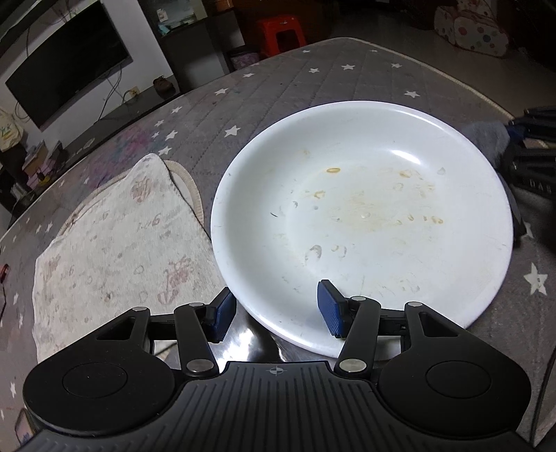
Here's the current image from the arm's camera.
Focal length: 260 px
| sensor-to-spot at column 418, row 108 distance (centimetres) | 27.2 |
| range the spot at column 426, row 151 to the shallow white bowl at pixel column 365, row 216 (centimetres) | 8.9 |
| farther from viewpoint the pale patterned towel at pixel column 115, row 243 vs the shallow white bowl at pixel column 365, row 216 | pale patterned towel |
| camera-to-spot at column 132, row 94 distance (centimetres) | 176.2 |
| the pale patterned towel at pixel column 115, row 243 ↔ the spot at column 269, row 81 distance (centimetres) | 34.9 |
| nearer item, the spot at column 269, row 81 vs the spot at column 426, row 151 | spot at column 426, row 151 |
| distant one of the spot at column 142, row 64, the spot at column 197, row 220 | spot at column 142, row 64 |
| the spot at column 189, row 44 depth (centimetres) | 158.1 |
